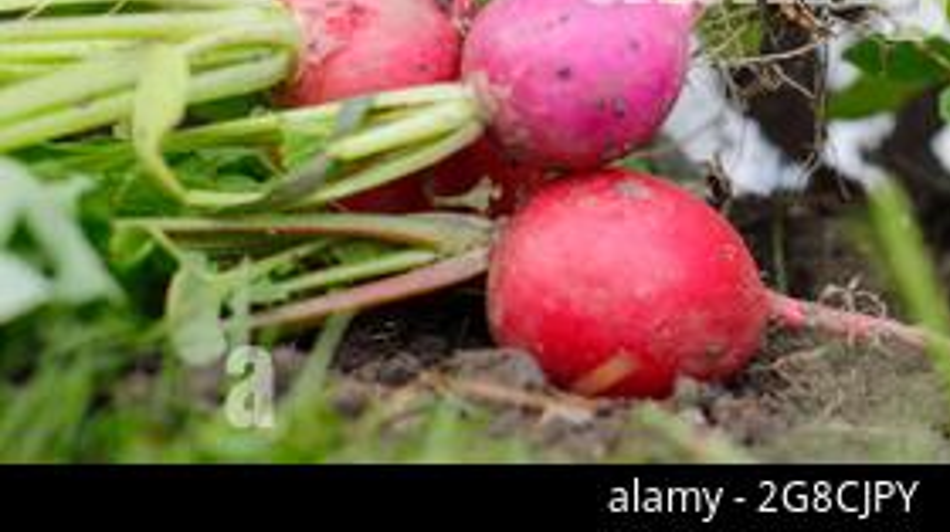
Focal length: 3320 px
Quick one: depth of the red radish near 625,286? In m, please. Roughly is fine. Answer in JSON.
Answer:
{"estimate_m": 0.42}
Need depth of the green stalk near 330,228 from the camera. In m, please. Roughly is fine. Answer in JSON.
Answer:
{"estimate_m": 0.42}
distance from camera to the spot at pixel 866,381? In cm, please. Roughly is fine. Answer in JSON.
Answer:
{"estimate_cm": 43}
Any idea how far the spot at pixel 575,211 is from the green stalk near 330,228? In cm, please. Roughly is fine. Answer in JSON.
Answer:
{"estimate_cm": 3}
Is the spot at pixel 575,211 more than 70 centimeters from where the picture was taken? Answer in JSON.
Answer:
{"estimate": false}
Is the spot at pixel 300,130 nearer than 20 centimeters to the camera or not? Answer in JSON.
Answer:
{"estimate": false}
